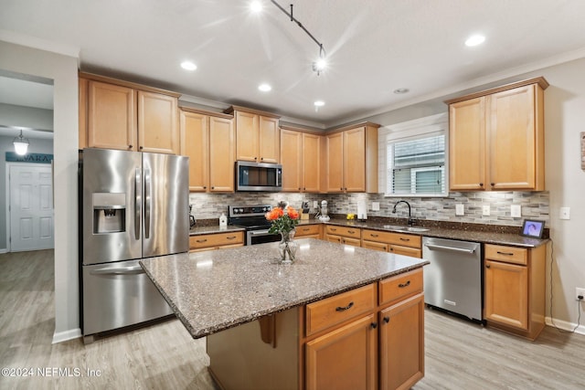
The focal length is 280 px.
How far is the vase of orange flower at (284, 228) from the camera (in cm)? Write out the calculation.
Endpoints: (286, 204), (281, 262)
True span: about 38.1 cm
Span in the image = sqrt((286 - 281)^2 + (262 - 204)^2) = 58 px
Depth = focal length * true span / span in the image = 280 * 38.1 / 58 = 183.9 cm
